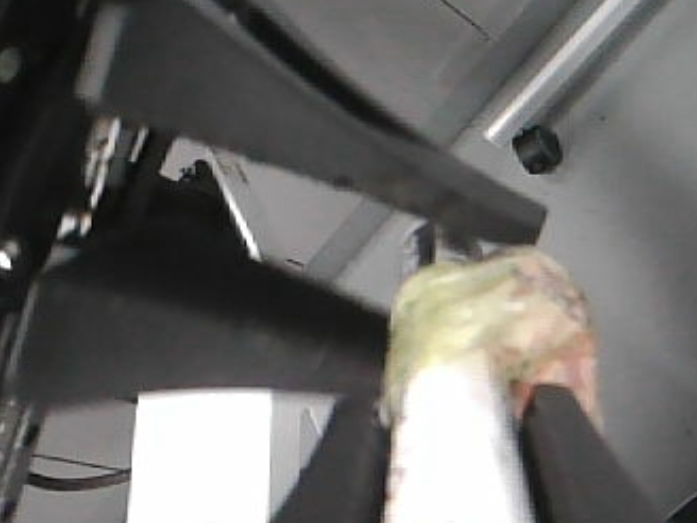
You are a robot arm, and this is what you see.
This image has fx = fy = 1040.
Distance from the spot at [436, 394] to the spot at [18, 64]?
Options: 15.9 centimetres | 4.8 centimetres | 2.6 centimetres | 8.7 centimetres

8.7 centimetres

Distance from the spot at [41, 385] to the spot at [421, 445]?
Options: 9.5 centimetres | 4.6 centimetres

9.5 centimetres

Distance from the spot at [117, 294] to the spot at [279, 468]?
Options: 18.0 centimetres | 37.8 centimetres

37.8 centimetres

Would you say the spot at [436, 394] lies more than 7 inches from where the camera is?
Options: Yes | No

No

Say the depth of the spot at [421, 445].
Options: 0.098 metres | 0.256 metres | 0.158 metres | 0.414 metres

0.098 metres

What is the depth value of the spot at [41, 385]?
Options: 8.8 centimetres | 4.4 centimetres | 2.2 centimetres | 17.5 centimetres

17.5 centimetres

